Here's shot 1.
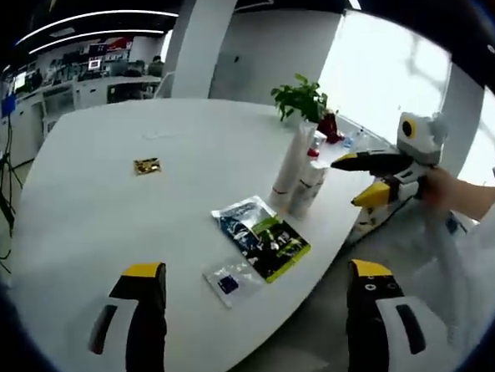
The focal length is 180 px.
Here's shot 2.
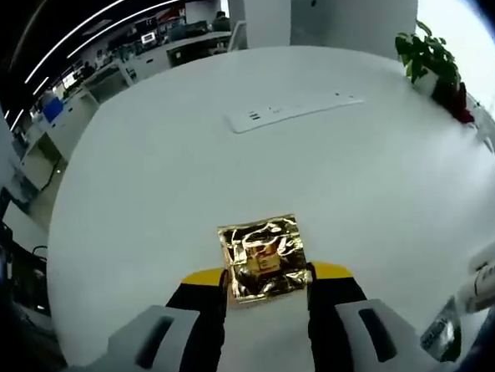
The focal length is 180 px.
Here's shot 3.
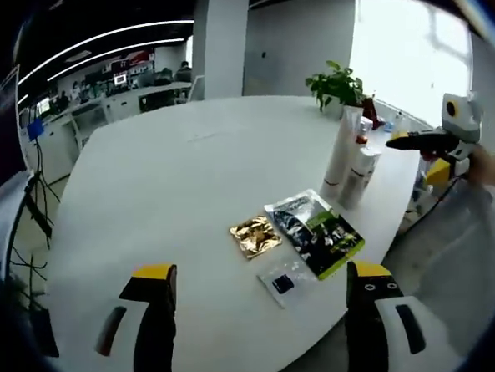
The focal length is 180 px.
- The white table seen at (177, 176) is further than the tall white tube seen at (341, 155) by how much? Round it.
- Approx. 0.10 m.
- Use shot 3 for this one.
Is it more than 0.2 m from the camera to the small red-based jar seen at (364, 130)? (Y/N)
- Y.
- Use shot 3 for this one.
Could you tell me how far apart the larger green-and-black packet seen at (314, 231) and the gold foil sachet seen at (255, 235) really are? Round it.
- Approx. 0.10 m.
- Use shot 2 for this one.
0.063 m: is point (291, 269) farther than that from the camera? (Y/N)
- Y.
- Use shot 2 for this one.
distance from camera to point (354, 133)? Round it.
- Approx. 0.24 m.
